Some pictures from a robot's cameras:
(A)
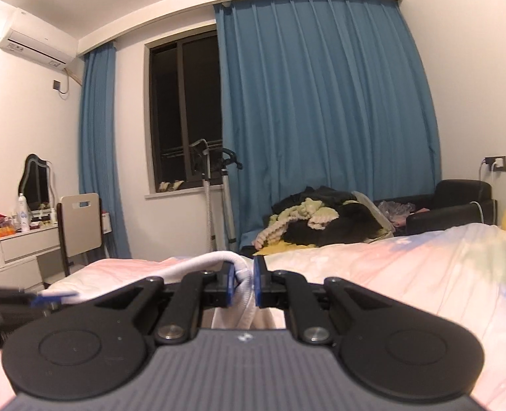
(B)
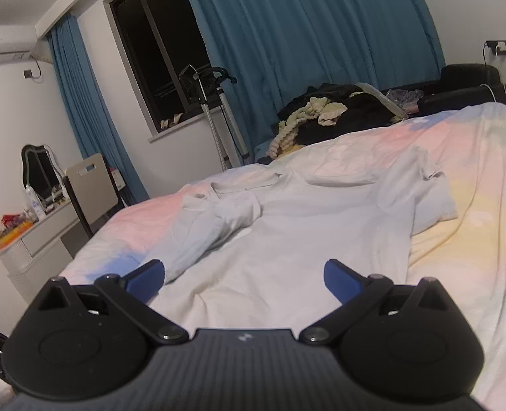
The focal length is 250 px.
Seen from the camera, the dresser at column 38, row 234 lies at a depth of 1.0 m.
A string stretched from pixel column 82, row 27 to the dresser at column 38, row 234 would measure 1.9 m.
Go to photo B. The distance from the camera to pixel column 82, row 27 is 1.4 m.
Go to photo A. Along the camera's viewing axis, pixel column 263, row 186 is 1.7 m out.
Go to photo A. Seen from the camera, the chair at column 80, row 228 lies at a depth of 1.2 m.
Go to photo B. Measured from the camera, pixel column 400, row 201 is 0.3 m away.
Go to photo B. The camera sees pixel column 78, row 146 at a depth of 1.7 m.
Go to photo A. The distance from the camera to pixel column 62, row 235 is 1.0 m.
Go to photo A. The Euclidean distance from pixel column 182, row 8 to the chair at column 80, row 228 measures 1.8 m.
